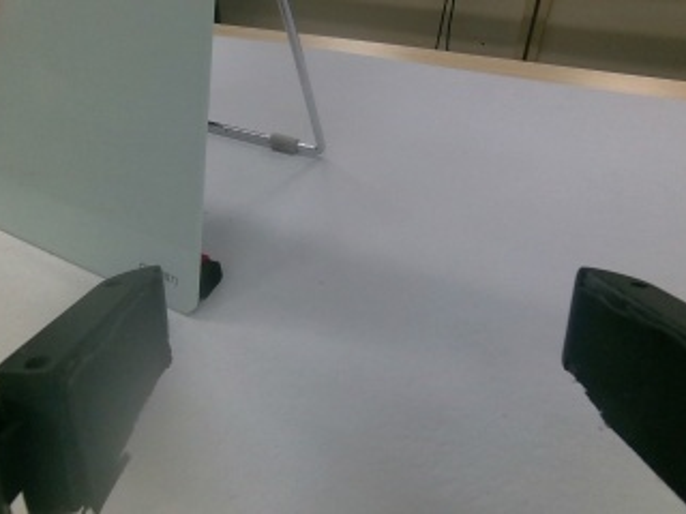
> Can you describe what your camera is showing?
Two dark gripper fingers are spread open over a pale surface, with a flat, pale greenish panel at the left, a bent metal rod behind it and a small black and red object partly hidden by the panel.
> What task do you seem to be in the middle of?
Unclear; the gripper is open and empty
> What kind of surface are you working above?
It is a plain, whitish flat surface with a light wood-coloured edge at the back.
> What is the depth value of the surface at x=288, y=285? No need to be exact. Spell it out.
Two hundred ten millimetres
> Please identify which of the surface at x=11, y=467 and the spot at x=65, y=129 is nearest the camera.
The surface at x=11, y=467
